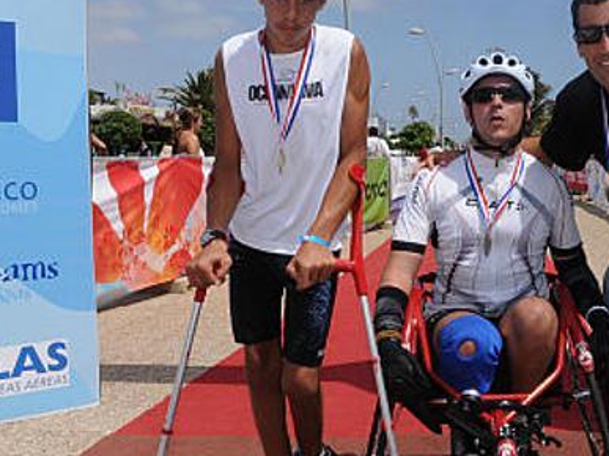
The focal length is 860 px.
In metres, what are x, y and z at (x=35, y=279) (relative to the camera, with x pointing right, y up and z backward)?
(-1.47, -0.28, -5.05)

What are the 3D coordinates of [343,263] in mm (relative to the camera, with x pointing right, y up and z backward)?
(142, -124, -3027)

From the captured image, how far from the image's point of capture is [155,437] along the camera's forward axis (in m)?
4.60

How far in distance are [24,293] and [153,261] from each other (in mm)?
4499

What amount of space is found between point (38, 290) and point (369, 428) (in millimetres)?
2004

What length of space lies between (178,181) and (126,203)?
1.23 m

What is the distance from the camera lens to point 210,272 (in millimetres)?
3040

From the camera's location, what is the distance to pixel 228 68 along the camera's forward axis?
324 cm

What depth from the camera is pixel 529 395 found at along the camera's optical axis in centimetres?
261

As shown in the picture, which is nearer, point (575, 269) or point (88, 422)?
point (575, 269)

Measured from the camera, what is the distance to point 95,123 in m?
39.8

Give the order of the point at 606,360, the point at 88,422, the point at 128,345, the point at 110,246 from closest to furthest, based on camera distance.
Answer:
the point at 606,360, the point at 88,422, the point at 128,345, the point at 110,246

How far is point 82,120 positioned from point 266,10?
2.33 meters

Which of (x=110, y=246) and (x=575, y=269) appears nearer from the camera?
(x=575, y=269)

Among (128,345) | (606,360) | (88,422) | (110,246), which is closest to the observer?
(606,360)

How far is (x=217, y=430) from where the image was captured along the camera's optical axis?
471 cm

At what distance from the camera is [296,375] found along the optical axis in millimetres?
3235

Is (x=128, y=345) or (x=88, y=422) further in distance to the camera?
(x=128, y=345)

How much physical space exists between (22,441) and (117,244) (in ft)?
14.0

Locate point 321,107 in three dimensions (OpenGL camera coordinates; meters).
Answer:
(0.07, 0.44, -3.14)

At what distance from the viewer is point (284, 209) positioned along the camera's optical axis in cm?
319

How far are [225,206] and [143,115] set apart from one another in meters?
47.8

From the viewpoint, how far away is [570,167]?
331cm
